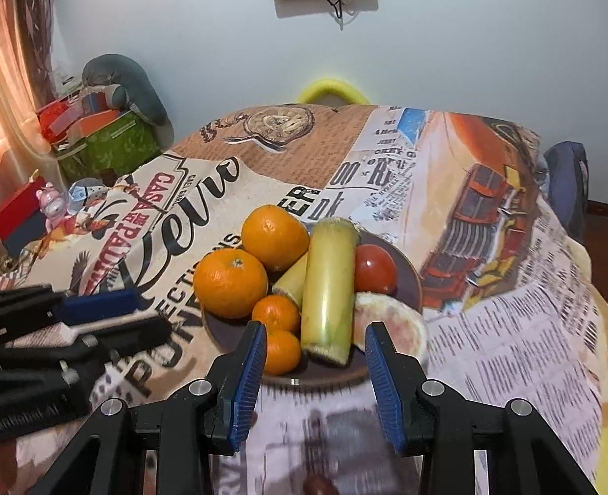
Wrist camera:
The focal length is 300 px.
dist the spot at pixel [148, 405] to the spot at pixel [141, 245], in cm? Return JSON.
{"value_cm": 31.4}

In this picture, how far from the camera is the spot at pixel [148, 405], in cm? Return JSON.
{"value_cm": 7.0}

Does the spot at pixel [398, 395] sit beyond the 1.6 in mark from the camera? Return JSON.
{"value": true}

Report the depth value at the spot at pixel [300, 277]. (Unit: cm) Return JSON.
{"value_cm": 24.7}

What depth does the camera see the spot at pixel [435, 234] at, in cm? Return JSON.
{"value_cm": 30.8}

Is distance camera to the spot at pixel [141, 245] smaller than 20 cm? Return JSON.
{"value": false}

